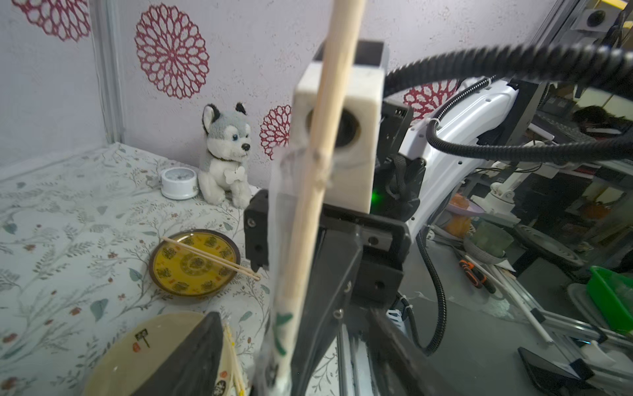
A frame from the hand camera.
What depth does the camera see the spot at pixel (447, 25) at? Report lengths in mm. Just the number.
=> 513
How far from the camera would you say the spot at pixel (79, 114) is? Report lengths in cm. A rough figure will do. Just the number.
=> 60
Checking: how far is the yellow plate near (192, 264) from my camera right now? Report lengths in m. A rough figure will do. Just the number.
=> 0.41
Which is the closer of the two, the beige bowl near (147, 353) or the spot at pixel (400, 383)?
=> spot at pixel (400, 383)
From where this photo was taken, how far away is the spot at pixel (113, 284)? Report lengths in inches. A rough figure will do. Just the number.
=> 14
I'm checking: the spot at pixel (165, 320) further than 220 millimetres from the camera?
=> Yep
